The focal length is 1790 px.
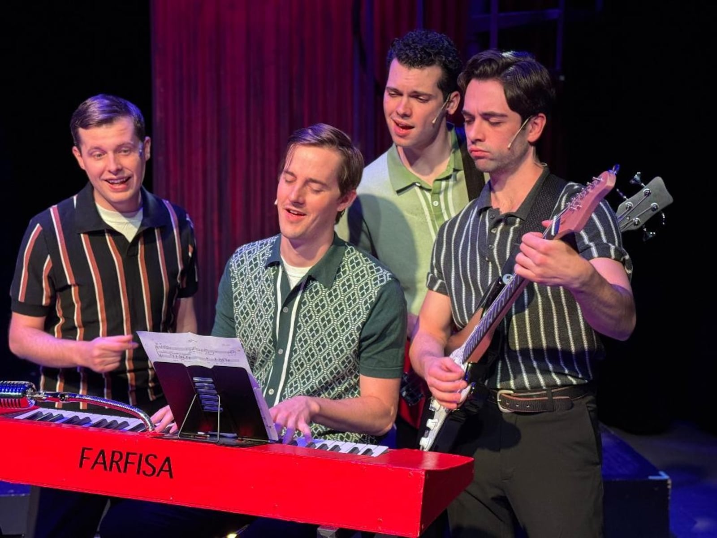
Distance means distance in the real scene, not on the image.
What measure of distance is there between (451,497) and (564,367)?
3.11 ft

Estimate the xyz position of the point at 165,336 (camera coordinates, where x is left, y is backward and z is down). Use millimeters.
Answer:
(450, -4187, 156)

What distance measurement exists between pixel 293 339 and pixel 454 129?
174 cm

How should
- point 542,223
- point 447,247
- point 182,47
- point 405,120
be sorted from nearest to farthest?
1. point 542,223
2. point 447,247
3. point 405,120
4. point 182,47

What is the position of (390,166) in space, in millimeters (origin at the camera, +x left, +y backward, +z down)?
(-125, -6910, -396)

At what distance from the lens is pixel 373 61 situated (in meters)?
9.43

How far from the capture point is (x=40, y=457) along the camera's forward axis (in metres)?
4.43

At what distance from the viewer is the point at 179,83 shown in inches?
387

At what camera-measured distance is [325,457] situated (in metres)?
3.96

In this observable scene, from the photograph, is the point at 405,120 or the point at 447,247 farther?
the point at 405,120

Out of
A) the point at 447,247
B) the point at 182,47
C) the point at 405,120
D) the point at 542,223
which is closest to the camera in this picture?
the point at 542,223

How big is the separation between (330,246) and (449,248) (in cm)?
41

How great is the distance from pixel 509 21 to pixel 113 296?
407cm

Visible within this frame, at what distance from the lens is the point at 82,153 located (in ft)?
20.6

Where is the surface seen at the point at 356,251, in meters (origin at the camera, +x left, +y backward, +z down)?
(0.01, -5.68, -0.05)

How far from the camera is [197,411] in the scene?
14.2ft

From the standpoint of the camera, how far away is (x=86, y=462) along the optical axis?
4363 millimetres

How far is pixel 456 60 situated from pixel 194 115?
3365 millimetres

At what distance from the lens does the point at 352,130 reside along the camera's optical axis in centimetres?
987

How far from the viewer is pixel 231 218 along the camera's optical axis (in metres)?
10.1

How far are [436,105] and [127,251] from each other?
128cm

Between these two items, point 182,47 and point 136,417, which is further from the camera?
point 182,47

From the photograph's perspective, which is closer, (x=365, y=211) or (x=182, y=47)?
(x=365, y=211)
